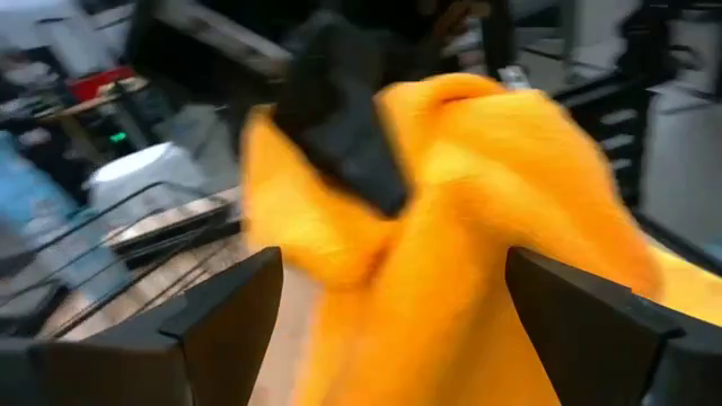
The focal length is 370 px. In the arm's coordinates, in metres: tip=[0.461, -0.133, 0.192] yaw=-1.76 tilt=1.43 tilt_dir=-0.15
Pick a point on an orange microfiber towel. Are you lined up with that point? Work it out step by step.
Orange microfiber towel: at (420, 340)
Where the gripper would land if it went straight down: (397, 270)
Error right in the picture ~ 0.001 m
Error up in the picture ~ -0.016 m
Picture right, in the arm's axes = (cos(yaw), sin(yaw)) = (cos(-1.76), sin(-1.76)) = (-0.188, -0.982)
Picture up, in the arm's axes = (-sin(yaw), cos(yaw)) = (0.982, -0.188)
Move = error right * picture right + error up * picture up = 0.001 * (-0.188, -0.982) + (-0.016) * (0.982, -0.188) = (-0.016, 0.002) m
Goal = tip + move = (0.461, -0.133) + (-0.016, 0.002) = (0.445, -0.131) m
Length of the move = sqrt((-0.016)**2 + 0.002**2) = 0.016 m
Lined up (within 0.02 m)? 0.016 < 0.02, so yes
